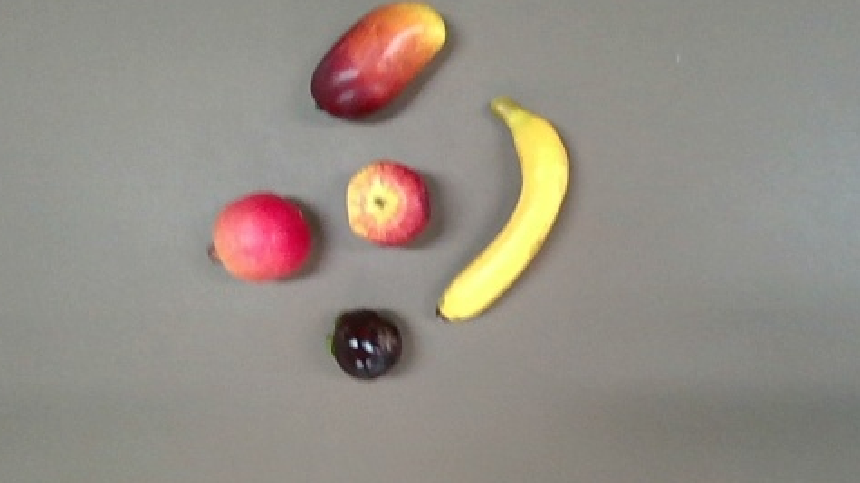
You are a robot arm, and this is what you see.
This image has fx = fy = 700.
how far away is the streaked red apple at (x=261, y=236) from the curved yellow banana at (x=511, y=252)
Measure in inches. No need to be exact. 8 in
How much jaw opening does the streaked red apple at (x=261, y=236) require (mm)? 78 mm
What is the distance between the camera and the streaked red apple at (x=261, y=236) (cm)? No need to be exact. 56 cm
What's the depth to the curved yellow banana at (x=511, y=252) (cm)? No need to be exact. 57 cm
